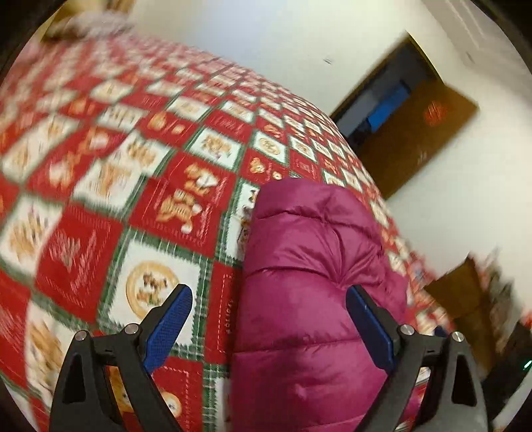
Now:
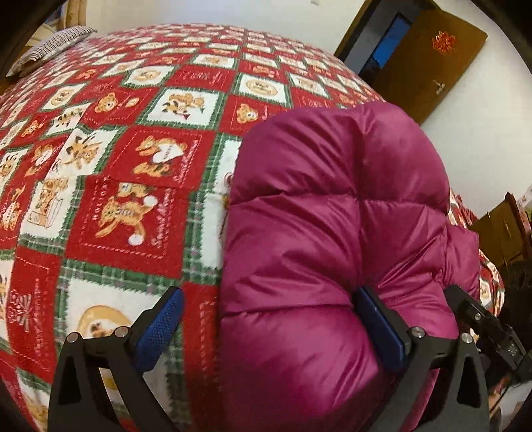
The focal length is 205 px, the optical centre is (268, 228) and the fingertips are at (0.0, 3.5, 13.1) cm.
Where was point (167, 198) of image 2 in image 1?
[207, 210]
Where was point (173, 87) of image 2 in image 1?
[208, 129]
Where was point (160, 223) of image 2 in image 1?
[202, 223]
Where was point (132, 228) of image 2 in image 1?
[184, 221]
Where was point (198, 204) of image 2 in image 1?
[226, 219]
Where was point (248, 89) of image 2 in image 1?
[260, 146]
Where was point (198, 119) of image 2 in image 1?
[226, 161]
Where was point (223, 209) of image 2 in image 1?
[240, 226]
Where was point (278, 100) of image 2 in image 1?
[279, 159]
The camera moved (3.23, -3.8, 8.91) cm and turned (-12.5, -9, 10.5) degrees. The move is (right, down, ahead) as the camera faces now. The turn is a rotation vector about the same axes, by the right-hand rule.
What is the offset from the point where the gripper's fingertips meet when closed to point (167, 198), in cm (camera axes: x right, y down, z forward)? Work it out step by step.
Match in image 1: (207, 210)
Lens distortion: too large to triangulate
Depth ≈ 13.4 cm
Right of the camera ≈ -7.3 cm
Down from the camera ≈ -2.2 cm
Offset = (right, down, depth) - fingertips = (-7.3, -2.2, 13.4) - (0.0, 3.5, 13.1) = (-7.3, -5.7, 0.3) cm
Is that point where the fingertips would close? no
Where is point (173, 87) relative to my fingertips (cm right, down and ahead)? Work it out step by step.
Match in image 1: (208, 129)
Lens distortion: too large to triangulate
Depth ≈ 20.2 cm
Right of the camera ≈ -12.6 cm
Down from the camera ≈ -18.6 cm
Offset = (right, down, depth) - fingertips = (-12.6, -18.6, 20.2) - (0.0, 3.5, 13.1) = (-12.6, -22.1, 7.1) cm
Is that point where the fingertips would close? no
